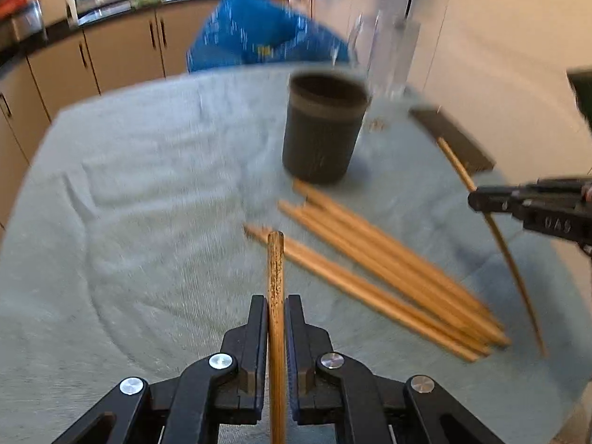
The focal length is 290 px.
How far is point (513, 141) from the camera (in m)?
0.401
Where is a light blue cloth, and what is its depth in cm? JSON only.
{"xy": [127, 268], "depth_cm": 23.3}
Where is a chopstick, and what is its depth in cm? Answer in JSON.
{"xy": [449, 339], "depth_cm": 20.2}
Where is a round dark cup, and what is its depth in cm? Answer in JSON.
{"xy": [329, 104], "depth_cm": 23.1}
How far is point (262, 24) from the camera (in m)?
0.672
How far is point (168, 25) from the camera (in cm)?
105.3
